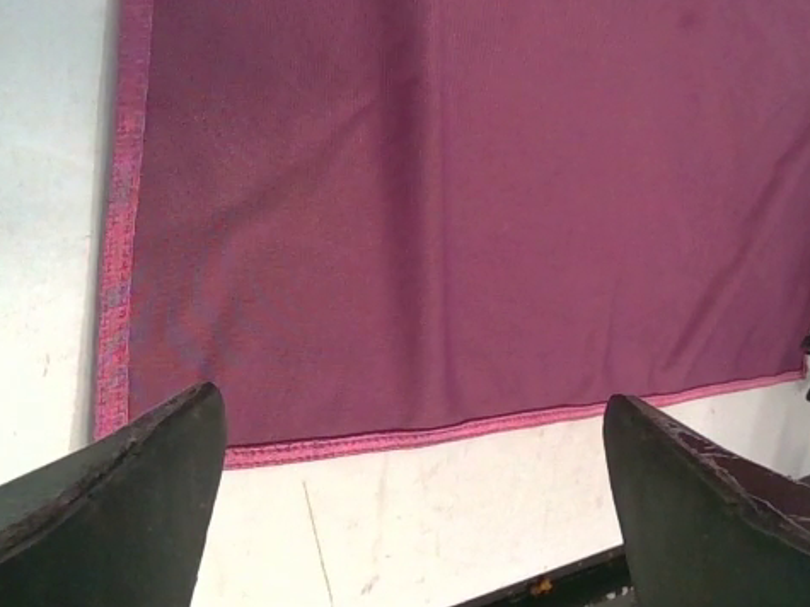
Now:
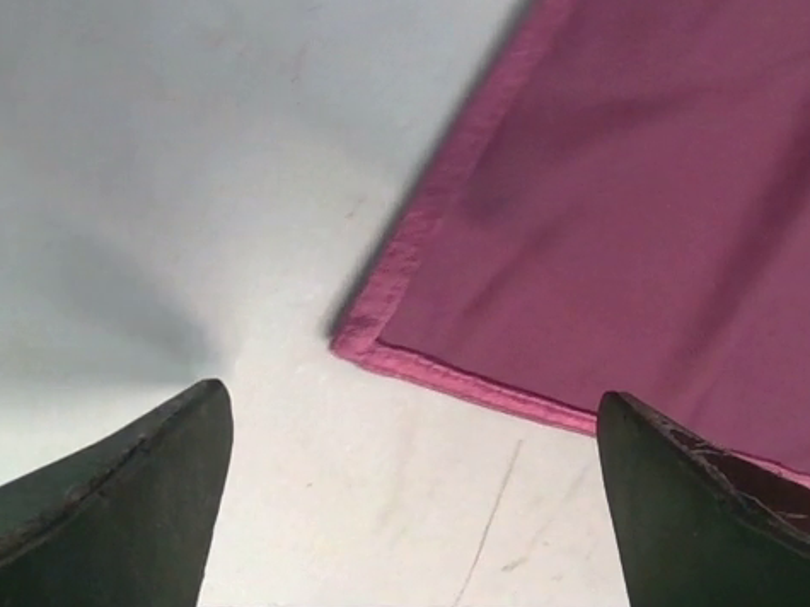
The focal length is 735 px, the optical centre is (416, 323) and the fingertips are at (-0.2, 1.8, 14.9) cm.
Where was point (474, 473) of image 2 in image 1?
[278, 522]
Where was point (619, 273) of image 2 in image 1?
[306, 324]
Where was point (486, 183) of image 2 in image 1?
[149, 308]
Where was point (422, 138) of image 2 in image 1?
[78, 297]
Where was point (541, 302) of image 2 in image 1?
[252, 370]
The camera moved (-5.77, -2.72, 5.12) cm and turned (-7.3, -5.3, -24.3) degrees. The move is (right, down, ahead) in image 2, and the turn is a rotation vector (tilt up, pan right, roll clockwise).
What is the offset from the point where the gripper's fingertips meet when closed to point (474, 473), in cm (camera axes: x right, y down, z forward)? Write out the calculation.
Match in image 1: (278, 522)
Lens distortion: small
With the camera's turn undone = (278, 522) rotated by (7.3, 5.3, 24.3) degrees = (300, 367)
Shift in x = 300 - 474 = -174 px
Pixels from centre = 300 - 416 = -116 px
Depth = (focal length * move right - pixels from centre * move ahead) / shift = (735 * (-5.77) - (-116) * 5.12) / (-174) = (-4240.95 - (-593.92)) / (-174) = -3647.03 / (-174) = 21.0 cm
Right of the camera = (x - centre x) * depth / focal length = (474 - 416) * 21.0 / 735 = 1.7 cm
Down from the camera = (y - centre y) * depth / focal length = (473 - 323) * 21.0 / 735 = 4.3 cm
Offset = (right, down, depth) - fingertips = (1.7, 4.3, 21.0) - (-0.2, 1.8, 14.9) = (1.9, 2.5, 6.1) cm
Between the fingers? no
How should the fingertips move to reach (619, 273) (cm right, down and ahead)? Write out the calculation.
Match in image 1: (306, 324)
Lens distortion: small
With the camera's turn undone = (306, 324) rotated by (7.3, 5.3, 24.3) degrees = (401, 202)
Shift in x = 401 - 619 = -218 px
Pixels from centre = 401 - 416 = -15 px
Depth = (focal length * move right - pixels from centre * move ahead) / shift = (735 * (-5.77) - (-15) * 5.12) / (-218) = (-4240.95 - (-76.8)) / (-218) = -4164.15 / (-218) = 19.1 cm
Right of the camera = (x - centre x) * depth / focal length = (619 - 416) * 19.1 / 735 = 5.3 cm
Down from the camera = (y - centre y) * depth / focal length = (273 - 323) * 19.1 / 735 = -1.3 cm
Offset = (right, down, depth) - fingertips = (5.3, -1.3, 19.1) - (-0.2, 1.8, 14.9) = (5.5, -3.1, 4.2) cm
Between the fingers? no
